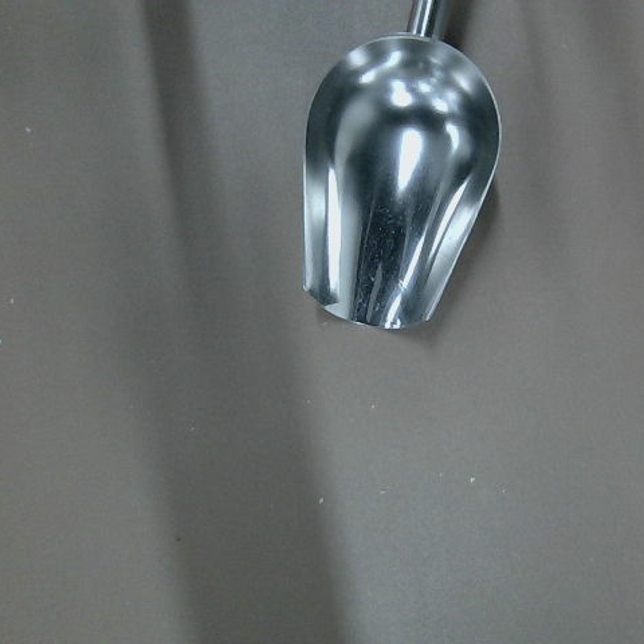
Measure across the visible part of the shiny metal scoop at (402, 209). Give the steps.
Actual size ≈ 14.6 cm
Endpoints: (402, 34), (402, 326)
Size in the image = 326 − 34 = 292 px
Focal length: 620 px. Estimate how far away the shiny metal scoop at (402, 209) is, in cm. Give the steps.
Depth = focal length × actual size ÷ size in the image = 620 × 14.6 ÷ 292 = 31.0 cm
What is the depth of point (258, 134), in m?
0.339
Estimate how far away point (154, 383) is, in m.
0.344
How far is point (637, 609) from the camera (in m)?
0.347
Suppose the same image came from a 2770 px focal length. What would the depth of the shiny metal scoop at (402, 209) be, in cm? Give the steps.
Depth = focal length × actual size ÷ size in the image = 2770 × 14.6 ÷ 292 = 138.5 cm
